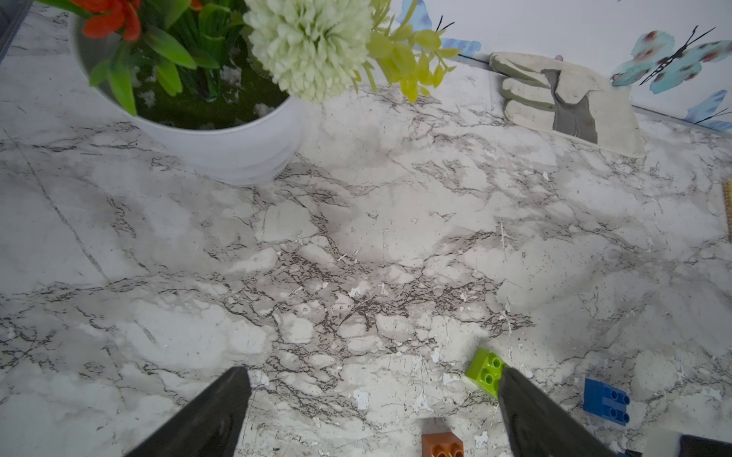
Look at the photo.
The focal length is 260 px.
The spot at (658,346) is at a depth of 31.6 centimetres.
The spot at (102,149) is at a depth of 23.4 centimetres.
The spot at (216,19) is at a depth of 13.1 centimetres.
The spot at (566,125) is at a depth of 36.1 centimetres.
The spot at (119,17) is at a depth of 10.7 centimetres.
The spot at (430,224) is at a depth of 28.8 centimetres.
